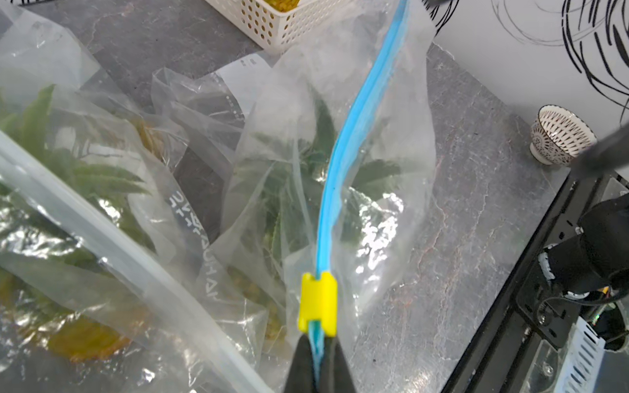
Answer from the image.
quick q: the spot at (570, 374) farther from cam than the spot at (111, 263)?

yes

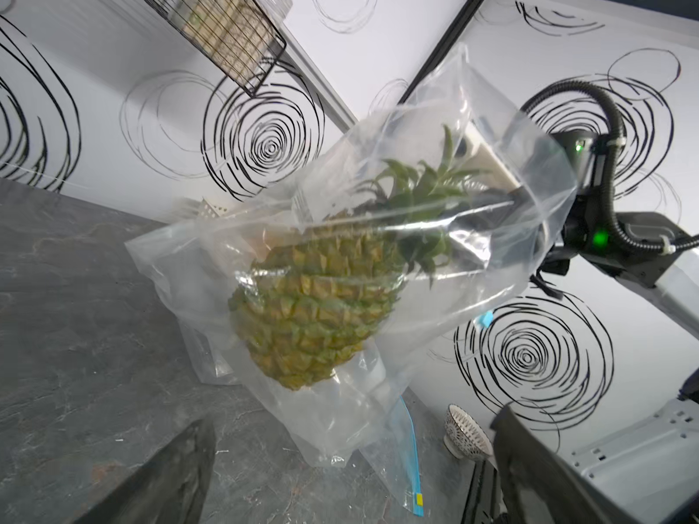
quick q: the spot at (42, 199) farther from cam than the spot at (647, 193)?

no

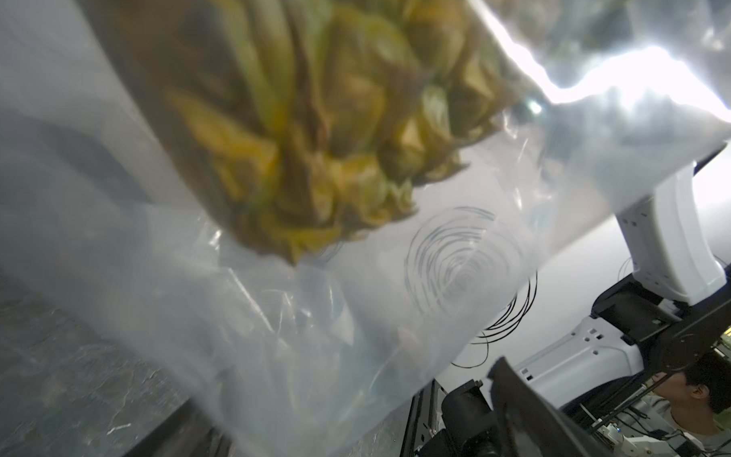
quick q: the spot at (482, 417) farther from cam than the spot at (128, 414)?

yes

